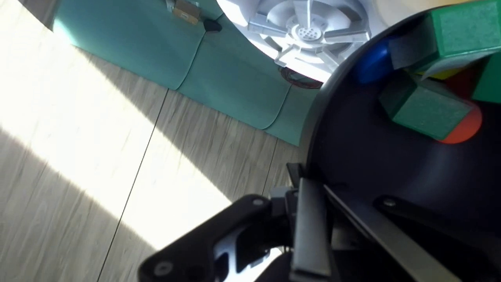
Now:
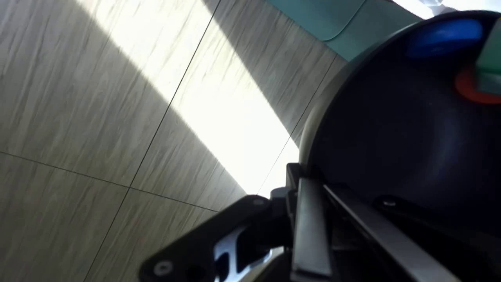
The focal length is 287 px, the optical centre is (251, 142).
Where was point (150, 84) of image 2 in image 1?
[96, 202]
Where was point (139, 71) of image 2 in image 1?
[82, 192]
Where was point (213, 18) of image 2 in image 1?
[155, 128]
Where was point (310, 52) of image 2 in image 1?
[253, 141]
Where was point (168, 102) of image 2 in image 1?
[118, 218]
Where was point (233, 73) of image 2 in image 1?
[184, 174]
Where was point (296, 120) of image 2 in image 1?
hidden
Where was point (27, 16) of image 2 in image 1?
out of view
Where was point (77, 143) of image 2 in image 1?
out of view
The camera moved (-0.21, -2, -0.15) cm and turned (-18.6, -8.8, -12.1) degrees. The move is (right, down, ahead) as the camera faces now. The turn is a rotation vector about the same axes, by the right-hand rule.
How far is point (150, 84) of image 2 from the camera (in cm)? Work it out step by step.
Match in image 1: (96, 202)
Lens distortion: small
With the camera's turn undone = (96, 202) rotated by (18.6, 8.8, 12.1) degrees = (150, 80)
Parallax in y = 80 − 84 = -4 px, too small to triangulate
Depth by eye ≈ 178.3 cm
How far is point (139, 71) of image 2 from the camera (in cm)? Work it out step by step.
Match in image 1: (82, 192)
Lens distortion: small
With the camera's turn undone = (82, 192) rotated by (18.6, 8.8, 12.1) degrees = (138, 68)
Parallax in y = 68 − 71 = -3 px, too small to triangulate
Depth by eye ≈ 173.9 cm
